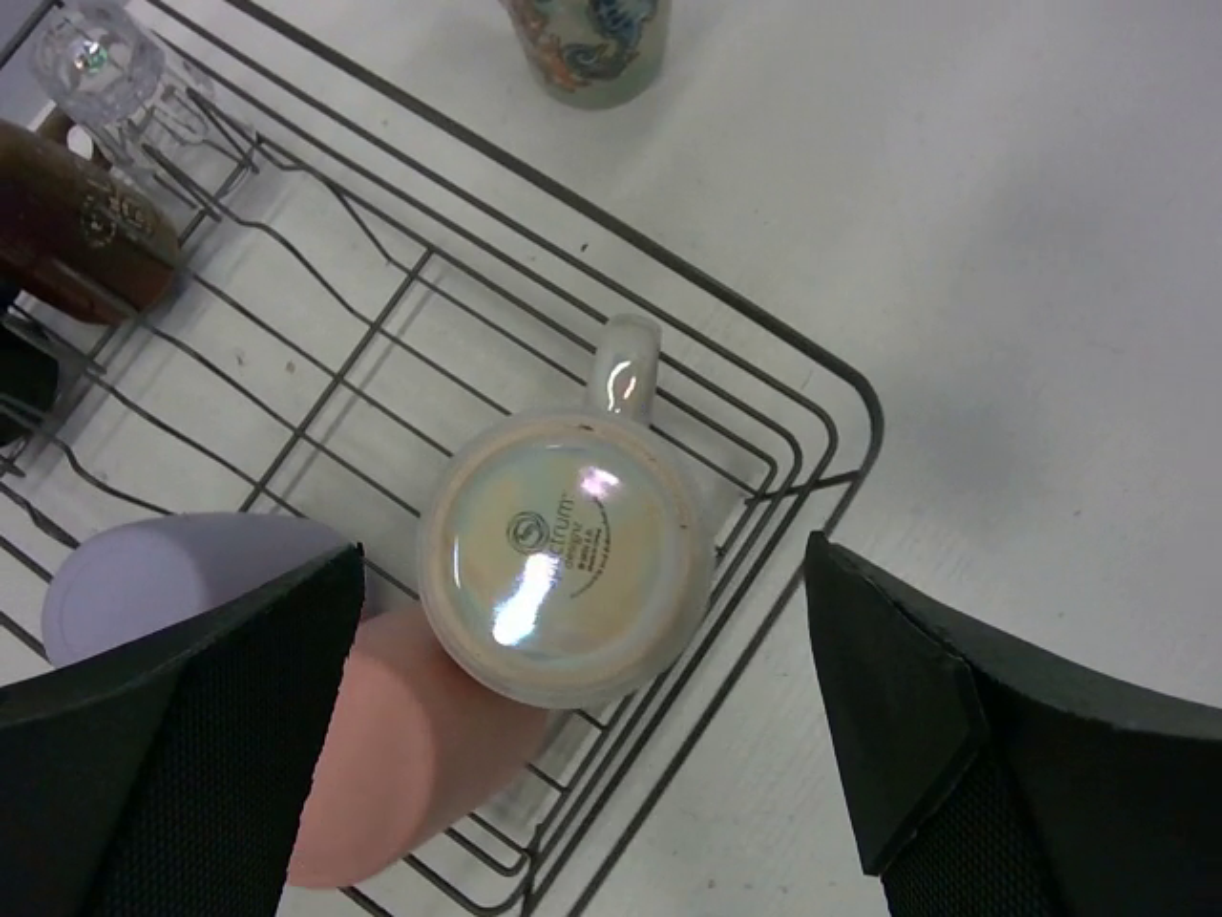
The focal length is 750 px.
Q1. To be at the dish rack at (396, 287), must the pink tumbler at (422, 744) go farther from the camera or closer to it?
A1. farther

Q2. Considering only the image's vertical axis, to reach the dish rack at (396, 287), which way does the pink tumbler need to move?
A2. up

Q3. For grasp planning: is the width of the pearly cream printed mug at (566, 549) less than 17cm? (yes/no)
A3. yes

Q4. So to get the dish rack at (396, 287) to the pearly cream printed mug, are we moving it closer to the camera or farther from the camera?
A4. closer

